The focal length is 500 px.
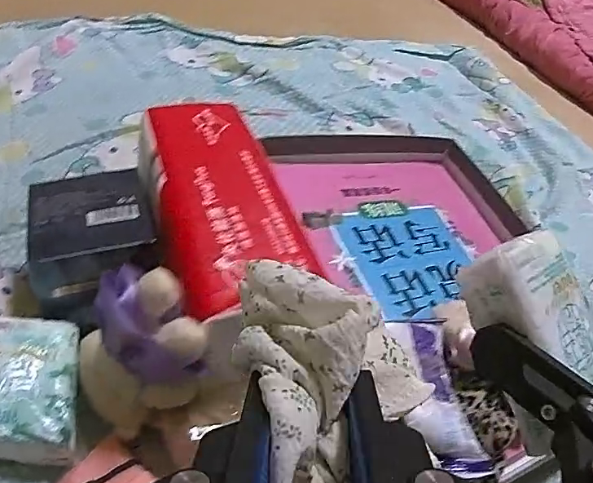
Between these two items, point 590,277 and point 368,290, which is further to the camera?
point 590,277

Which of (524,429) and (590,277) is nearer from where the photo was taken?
(524,429)

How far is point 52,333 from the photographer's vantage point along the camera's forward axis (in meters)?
0.251

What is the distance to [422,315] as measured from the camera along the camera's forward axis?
348mm

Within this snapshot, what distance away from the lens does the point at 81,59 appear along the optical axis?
0.495 m

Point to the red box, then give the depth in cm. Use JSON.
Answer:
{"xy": [230, 219], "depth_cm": 26.0}

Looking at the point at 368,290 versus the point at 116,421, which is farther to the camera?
the point at 368,290

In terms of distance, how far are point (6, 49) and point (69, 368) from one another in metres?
0.424

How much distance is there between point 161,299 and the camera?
0.691 feet

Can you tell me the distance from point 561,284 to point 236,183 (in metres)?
0.183

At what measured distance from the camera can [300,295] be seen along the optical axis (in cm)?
11.5

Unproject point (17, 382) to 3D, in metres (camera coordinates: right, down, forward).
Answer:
(-0.143, 0.070, 0.220)

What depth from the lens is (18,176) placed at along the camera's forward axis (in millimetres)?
364

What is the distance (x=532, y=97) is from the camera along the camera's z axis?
0.670m

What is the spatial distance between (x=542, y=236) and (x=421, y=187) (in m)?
0.300

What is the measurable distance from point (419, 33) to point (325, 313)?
2.596 ft

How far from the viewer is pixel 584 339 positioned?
0.521ft

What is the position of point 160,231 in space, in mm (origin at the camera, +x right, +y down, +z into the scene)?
(-75, -6, 270)
